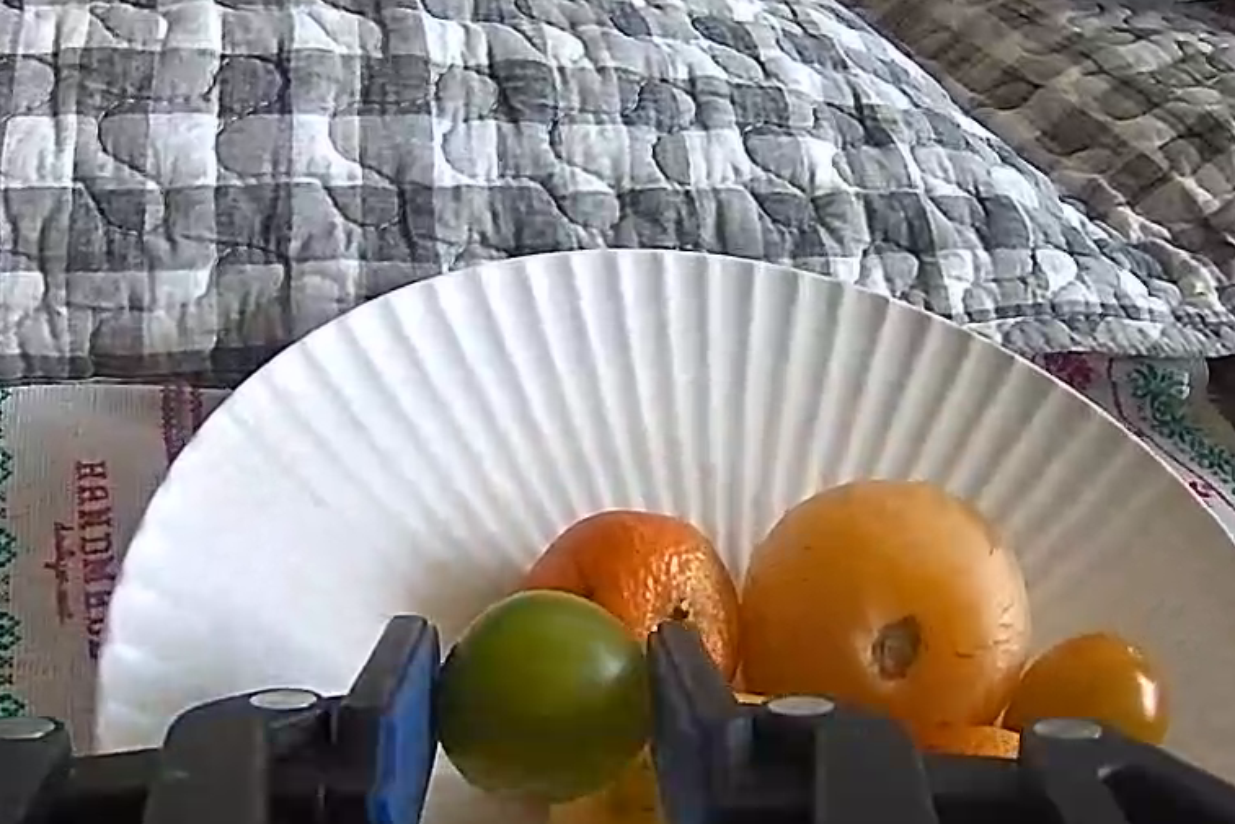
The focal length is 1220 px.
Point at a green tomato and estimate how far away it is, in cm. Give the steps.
Location: (544, 686)
Opposite edges: (543, 591), (543, 800)
Apparent size = 800 − 591 = 209 px
True size ≈ 2.6 cm
Depth = focal length × true size / apparent size = 1220 × 2.6 / 209 = 15.2 cm
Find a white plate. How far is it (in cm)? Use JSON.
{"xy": [398, 459], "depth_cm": 21.1}
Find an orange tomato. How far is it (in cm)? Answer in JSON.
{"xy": [888, 598], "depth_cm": 18.8}
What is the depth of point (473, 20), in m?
0.285
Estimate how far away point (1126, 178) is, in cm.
34.5
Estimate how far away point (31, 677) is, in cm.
19.3
